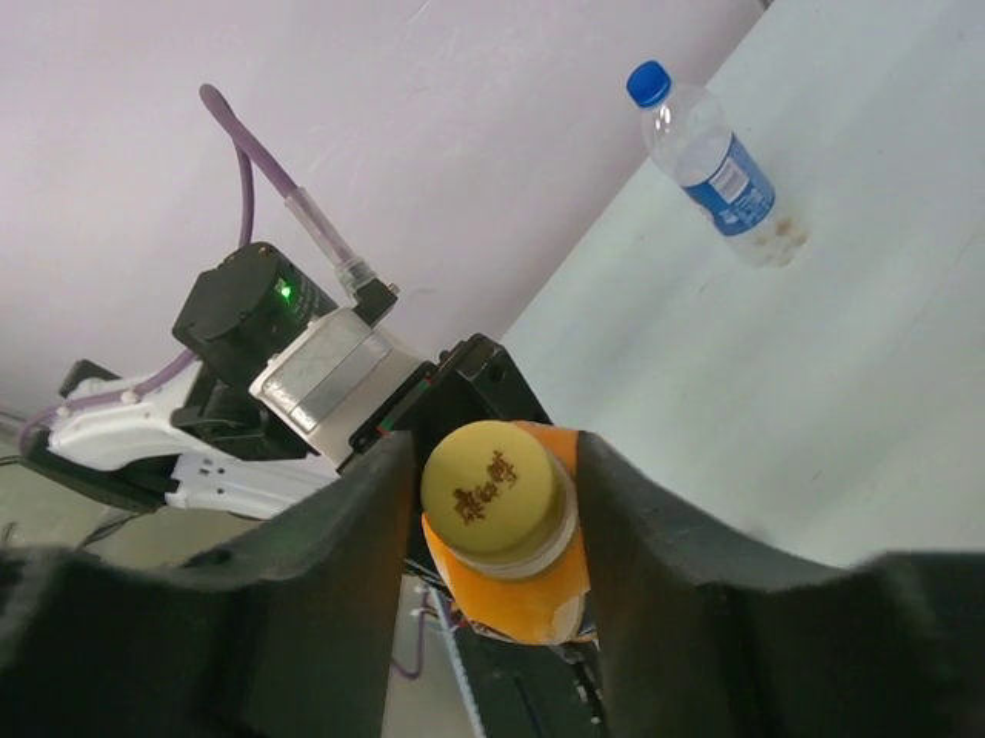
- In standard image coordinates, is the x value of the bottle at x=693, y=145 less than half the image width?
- no
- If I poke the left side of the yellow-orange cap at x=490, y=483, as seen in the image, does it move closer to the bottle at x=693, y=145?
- yes
